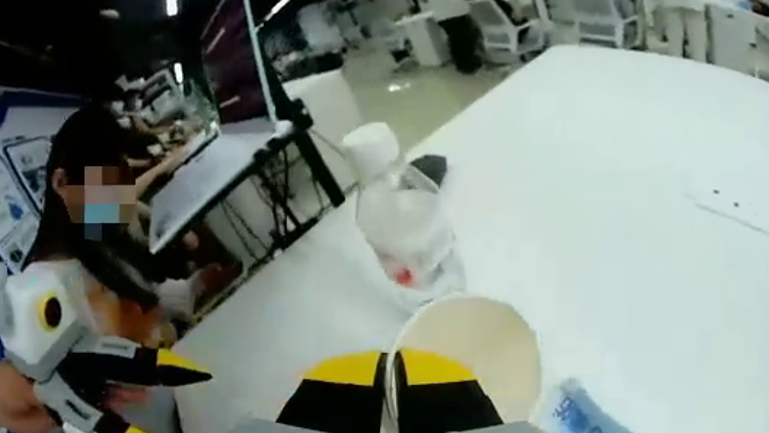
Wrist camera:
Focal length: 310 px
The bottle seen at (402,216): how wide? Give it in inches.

About 2.3in

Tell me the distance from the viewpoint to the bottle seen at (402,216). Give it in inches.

About 7.3in

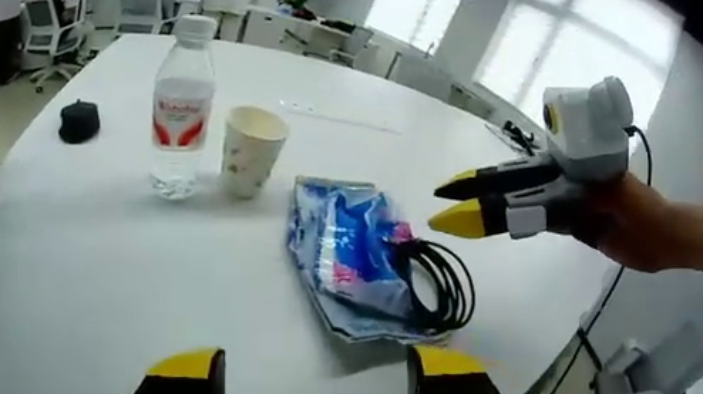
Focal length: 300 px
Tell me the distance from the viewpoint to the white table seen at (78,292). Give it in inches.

About 6.9in

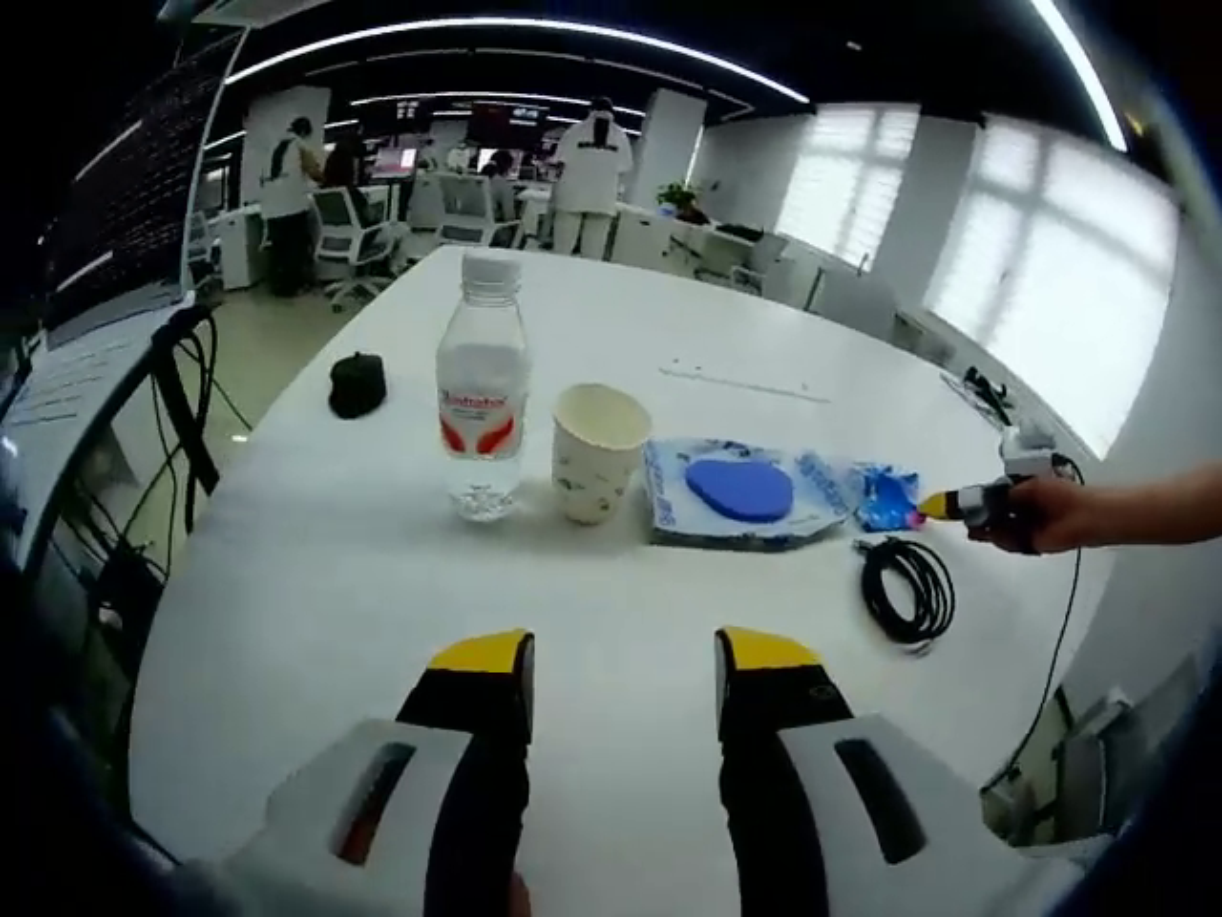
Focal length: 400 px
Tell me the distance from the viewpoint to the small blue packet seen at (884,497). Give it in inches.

About 15.7in

